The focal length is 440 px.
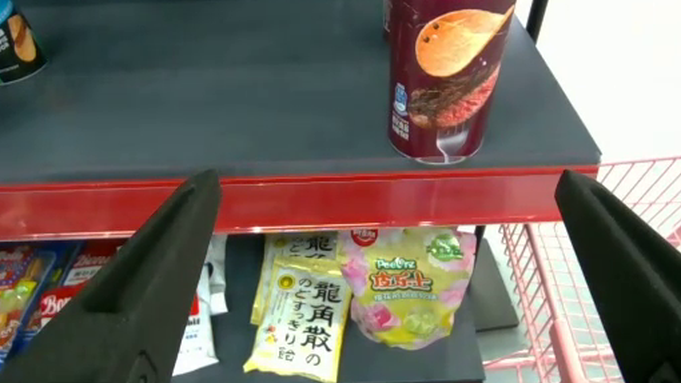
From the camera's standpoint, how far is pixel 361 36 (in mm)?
426

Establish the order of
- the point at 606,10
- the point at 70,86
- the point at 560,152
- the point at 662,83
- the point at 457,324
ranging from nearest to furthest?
the point at 560,152 → the point at 70,86 → the point at 457,324 → the point at 662,83 → the point at 606,10

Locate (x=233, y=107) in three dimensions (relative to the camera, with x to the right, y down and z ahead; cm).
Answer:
(-8.5, -6.5, 34.6)

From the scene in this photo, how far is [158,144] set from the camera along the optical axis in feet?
1.037

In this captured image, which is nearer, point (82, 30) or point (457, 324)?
point (82, 30)

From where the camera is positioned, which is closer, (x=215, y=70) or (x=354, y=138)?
(x=354, y=138)

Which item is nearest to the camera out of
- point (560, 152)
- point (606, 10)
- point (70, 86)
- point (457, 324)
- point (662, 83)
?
point (560, 152)

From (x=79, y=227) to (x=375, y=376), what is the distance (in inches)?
17.67

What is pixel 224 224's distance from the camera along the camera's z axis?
30.3cm

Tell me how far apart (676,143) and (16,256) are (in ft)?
7.187

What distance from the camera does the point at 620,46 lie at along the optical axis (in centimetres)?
221.9

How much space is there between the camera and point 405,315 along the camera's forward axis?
1.923ft

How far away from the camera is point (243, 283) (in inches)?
28.24

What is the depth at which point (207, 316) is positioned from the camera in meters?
0.651

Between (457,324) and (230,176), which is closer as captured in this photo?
(230,176)

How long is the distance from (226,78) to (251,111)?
0.201 ft

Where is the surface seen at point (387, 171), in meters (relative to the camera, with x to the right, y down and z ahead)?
(0.031, -0.012, 0.288)

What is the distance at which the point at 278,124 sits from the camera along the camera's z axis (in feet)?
1.071

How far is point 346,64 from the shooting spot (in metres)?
0.386

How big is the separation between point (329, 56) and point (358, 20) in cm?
8.1

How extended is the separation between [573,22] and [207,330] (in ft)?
8.360

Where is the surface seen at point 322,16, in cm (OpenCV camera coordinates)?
(-1.9, -18.3, 46.2)

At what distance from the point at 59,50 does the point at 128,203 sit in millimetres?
243
